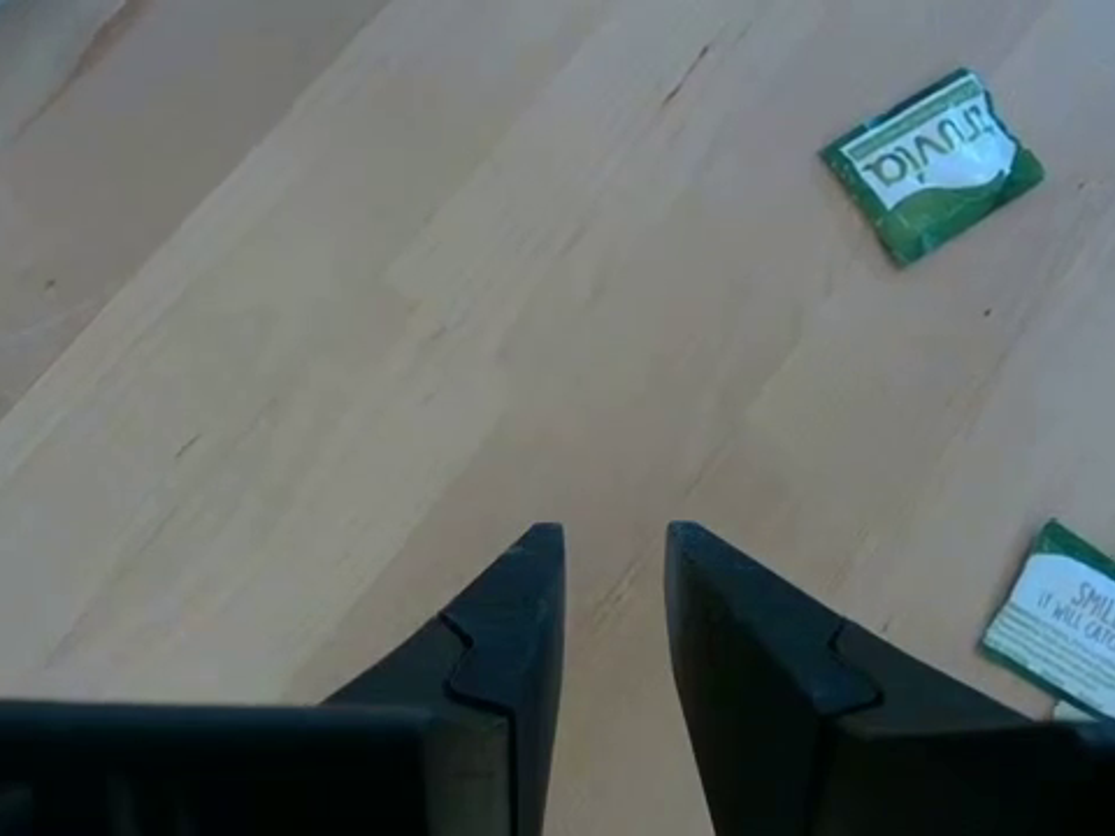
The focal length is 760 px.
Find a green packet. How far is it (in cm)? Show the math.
Pixel: (930, 166)
Opposite edges: (897, 107), (972, 224)
Apparent size = √((972 − 897)² + (224 − 107)²) = 139 px
Actual size ≈ 3.8 cm
Depth = focal length × actual size ÷ apparent size = 760 × 3.8 ÷ 139 = 20.8 cm
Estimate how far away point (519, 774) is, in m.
0.064
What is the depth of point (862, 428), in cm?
19.2
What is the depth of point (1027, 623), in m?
0.187
